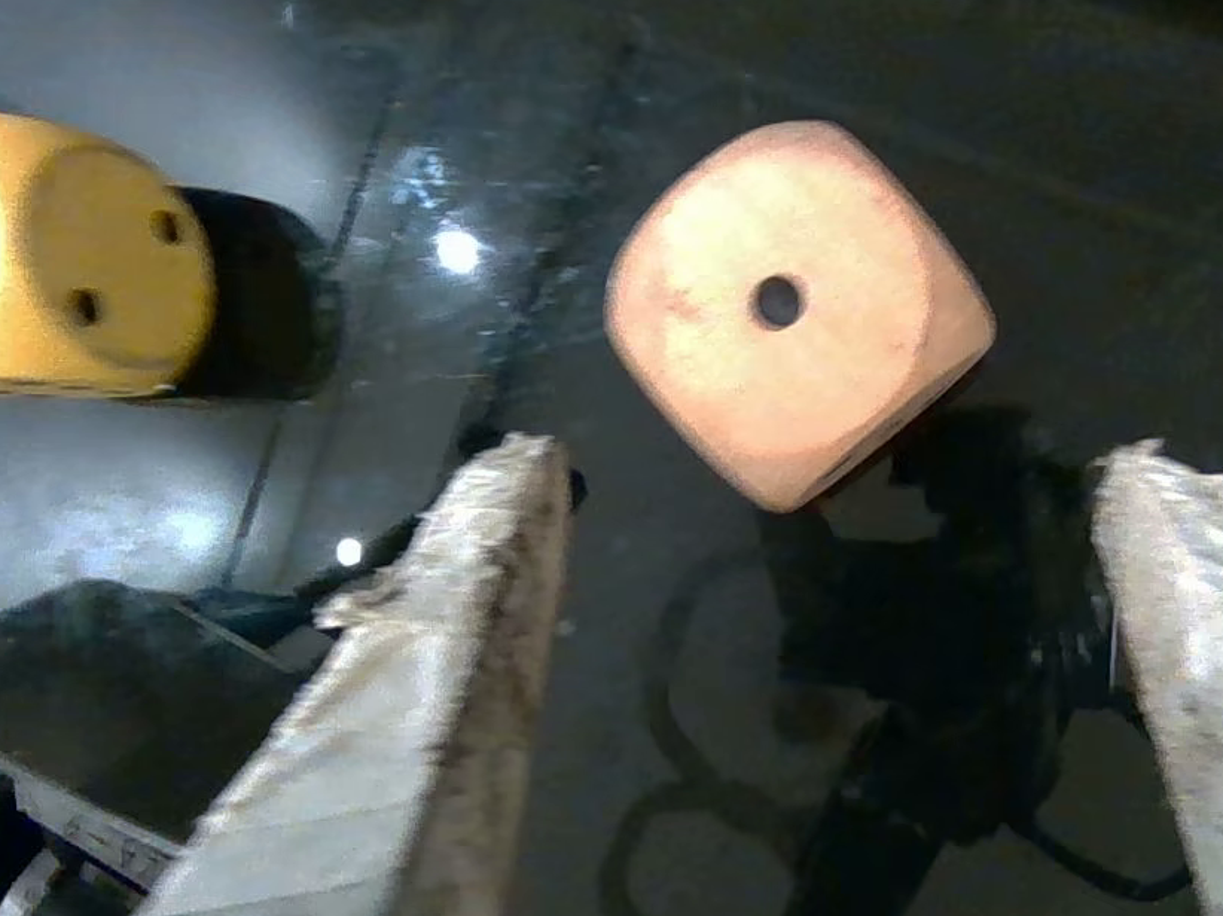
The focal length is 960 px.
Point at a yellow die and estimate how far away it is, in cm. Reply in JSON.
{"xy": [2, 237], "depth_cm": 17.7}
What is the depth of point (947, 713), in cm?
20.0
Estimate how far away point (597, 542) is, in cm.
21.4
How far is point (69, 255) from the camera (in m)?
0.187
